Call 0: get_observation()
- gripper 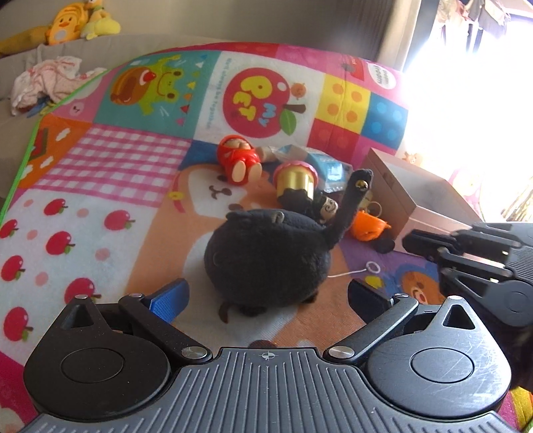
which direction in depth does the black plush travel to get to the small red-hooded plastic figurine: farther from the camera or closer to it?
Farther.
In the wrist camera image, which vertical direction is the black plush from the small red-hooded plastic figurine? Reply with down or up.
Down.
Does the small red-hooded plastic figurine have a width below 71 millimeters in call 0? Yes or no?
Yes.
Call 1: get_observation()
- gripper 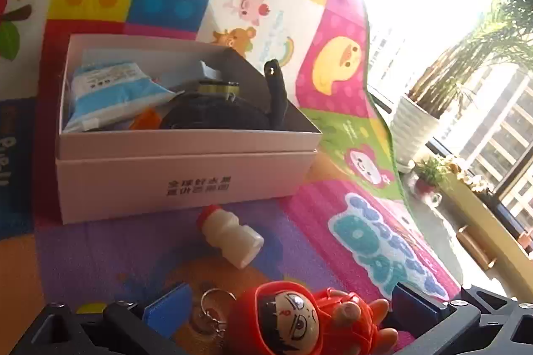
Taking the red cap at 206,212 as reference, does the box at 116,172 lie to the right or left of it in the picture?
Left.
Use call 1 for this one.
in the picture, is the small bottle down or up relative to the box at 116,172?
Down.
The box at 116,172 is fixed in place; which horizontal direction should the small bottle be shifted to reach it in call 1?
Left.
